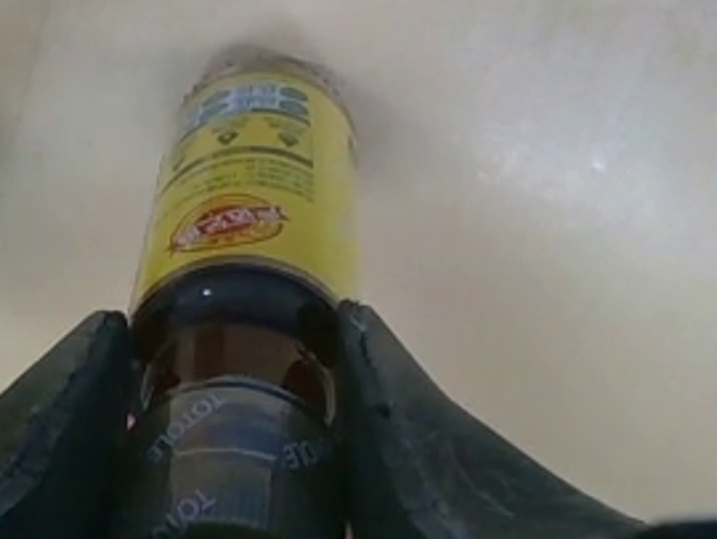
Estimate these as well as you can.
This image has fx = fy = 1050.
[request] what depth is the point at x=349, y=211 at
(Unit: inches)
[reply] The camera is 7.5 in from the point at x=349, y=211.
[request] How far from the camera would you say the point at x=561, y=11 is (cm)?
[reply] It's about 24.4 cm away.
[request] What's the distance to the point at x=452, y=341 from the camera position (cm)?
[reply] Approximately 28.4 cm.
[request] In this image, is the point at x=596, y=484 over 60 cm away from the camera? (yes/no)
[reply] no
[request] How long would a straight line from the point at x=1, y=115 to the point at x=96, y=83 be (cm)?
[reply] Estimated: 2.6 cm.
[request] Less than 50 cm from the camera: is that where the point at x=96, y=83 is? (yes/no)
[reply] yes
